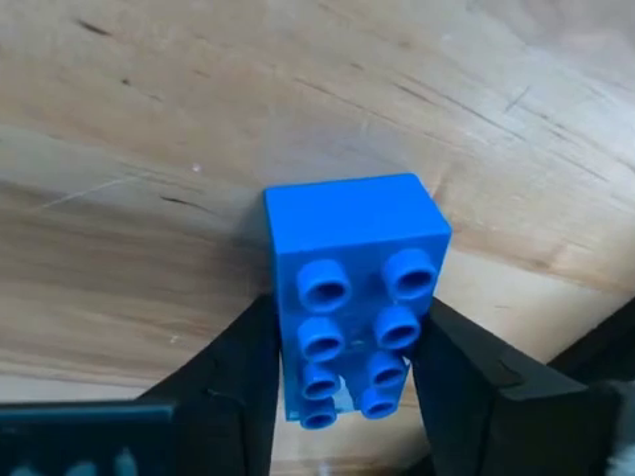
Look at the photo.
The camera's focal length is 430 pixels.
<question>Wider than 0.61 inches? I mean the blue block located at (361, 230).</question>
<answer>Yes</answer>
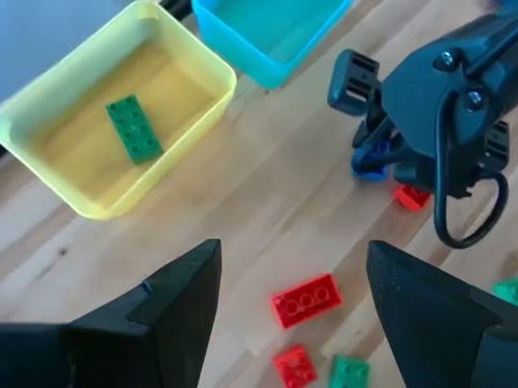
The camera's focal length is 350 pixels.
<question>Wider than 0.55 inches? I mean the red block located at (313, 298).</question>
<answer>Yes</answer>
